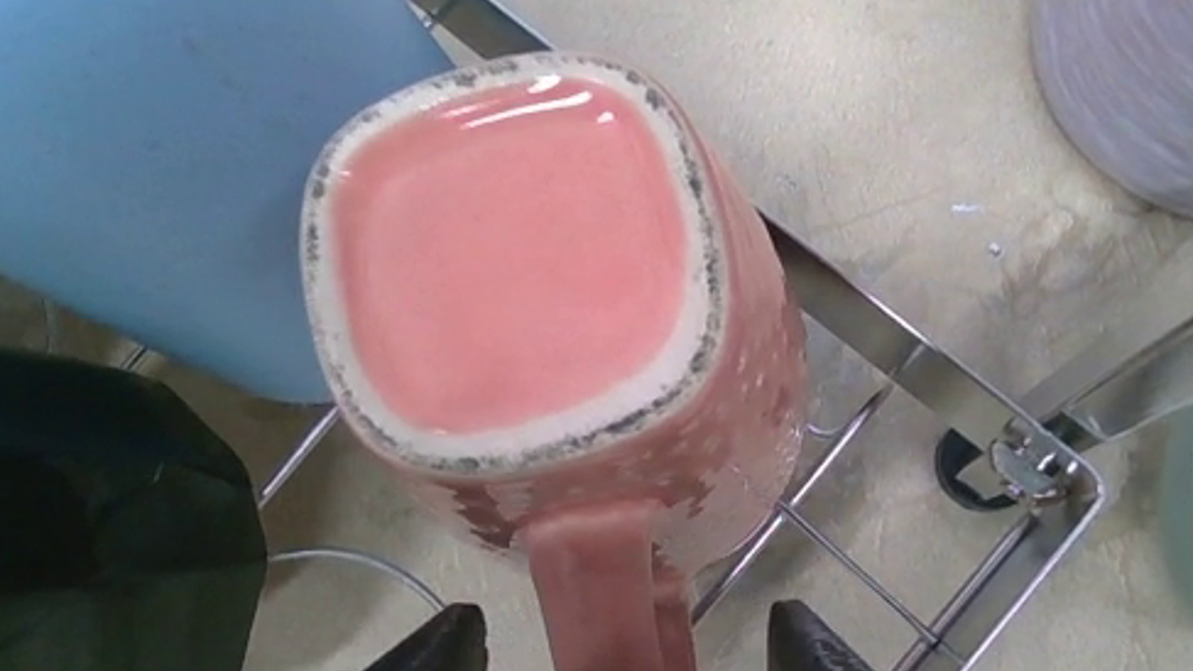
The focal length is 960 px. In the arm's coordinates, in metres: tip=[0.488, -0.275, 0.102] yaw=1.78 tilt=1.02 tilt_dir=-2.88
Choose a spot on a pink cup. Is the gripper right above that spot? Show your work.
Pink cup: at (554, 314)
Spot straight below the gripper: (626, 623)
Offset right in the image ≈ 0.001 m
Offset up in the image ≈ 0.028 m
Image right, in the arm's axes = (cos(yaw), sin(yaw)) = (cos(1.78), sin(1.78)) = (-0.208, 0.978)
Image up, in the arm's axes = (-sin(yaw), cos(yaw)) = (-0.978, -0.208)
Move = offset right × image right + offset up × image up = 0.001 × (-0.208, 0.978) + 0.028 × (-0.978, -0.208) = (-0.028, -0.005) m
Goal = tip + move = (0.488, -0.275) + (-0.028, -0.005) = (0.460, -0.280) m
Distance to move = √((-0.028)² + (-0.005)²) = 0.028 m
Lined up (within 0.02 m)? 0.028 ≥ 0.02, so no
